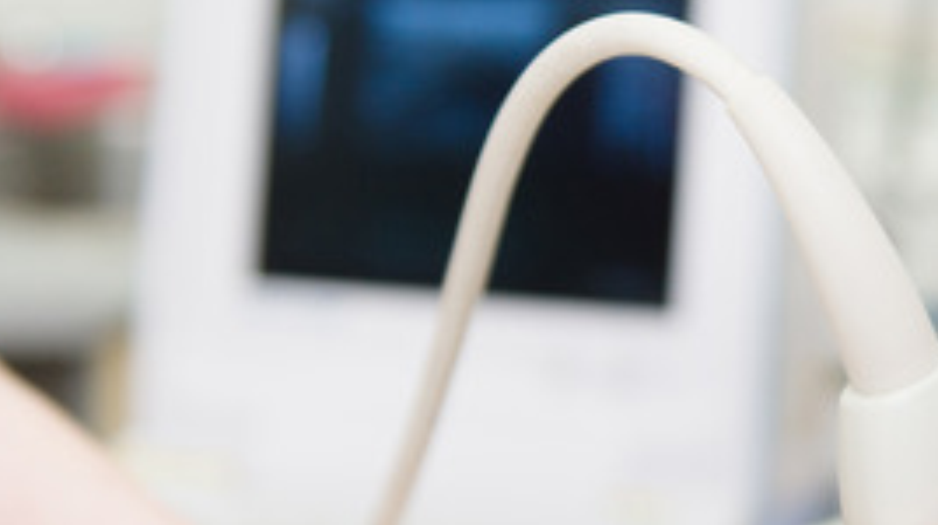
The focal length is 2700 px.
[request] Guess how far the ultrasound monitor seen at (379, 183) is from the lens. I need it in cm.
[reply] 127.3 centimeters.
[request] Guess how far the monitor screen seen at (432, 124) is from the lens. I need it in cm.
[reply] 126.1 centimeters.
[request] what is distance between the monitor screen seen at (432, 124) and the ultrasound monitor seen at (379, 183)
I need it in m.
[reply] 0.039 meters.
